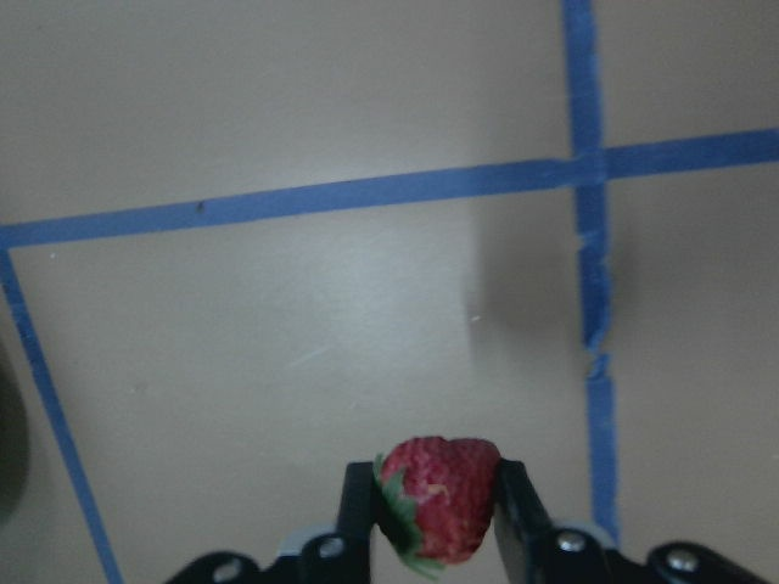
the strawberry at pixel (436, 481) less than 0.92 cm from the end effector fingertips No
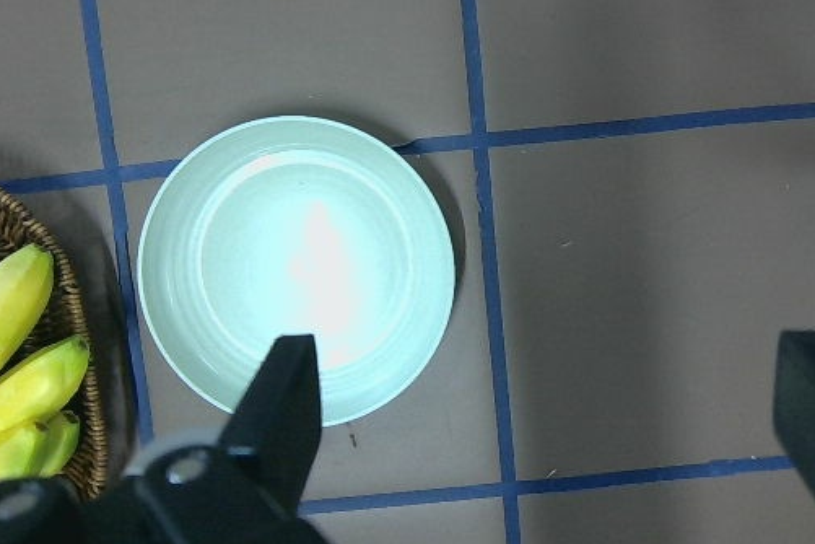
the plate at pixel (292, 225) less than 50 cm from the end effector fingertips Yes
